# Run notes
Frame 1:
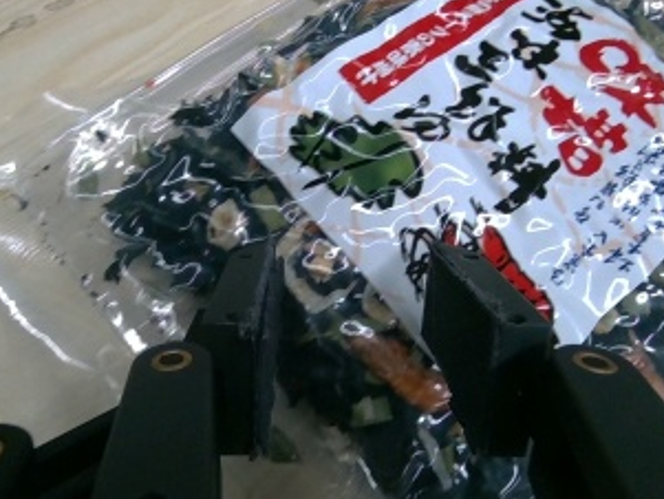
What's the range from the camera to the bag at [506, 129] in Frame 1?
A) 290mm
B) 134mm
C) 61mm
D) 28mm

B) 134mm

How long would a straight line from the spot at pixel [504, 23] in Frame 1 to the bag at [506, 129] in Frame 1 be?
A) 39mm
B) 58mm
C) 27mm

A) 39mm

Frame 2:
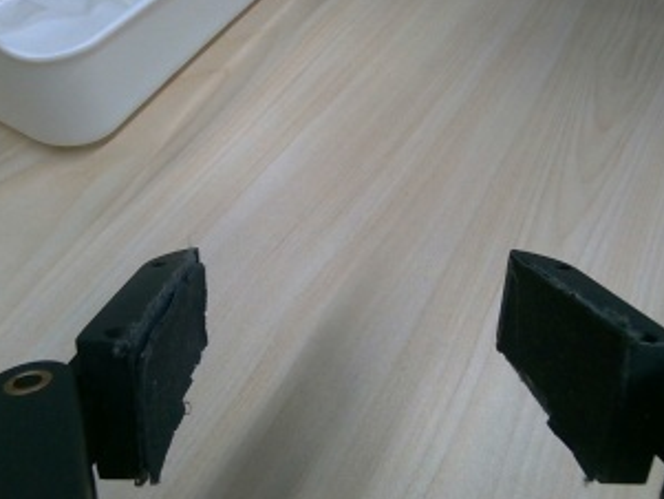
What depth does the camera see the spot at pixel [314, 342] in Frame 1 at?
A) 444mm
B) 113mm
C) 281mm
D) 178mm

B) 113mm

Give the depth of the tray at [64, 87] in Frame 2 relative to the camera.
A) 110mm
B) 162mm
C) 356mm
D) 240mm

B) 162mm

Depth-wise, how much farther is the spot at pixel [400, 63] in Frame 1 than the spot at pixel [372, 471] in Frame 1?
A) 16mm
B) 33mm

B) 33mm

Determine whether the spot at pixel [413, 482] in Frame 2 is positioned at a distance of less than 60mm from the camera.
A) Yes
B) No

B) No

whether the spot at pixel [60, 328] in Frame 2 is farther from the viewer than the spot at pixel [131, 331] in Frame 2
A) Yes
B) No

A) Yes

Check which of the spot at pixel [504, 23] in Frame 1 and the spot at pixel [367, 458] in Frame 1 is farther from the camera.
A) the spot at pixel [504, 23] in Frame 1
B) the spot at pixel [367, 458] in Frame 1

A) the spot at pixel [504, 23] in Frame 1

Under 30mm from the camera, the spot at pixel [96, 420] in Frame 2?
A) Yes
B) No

B) No

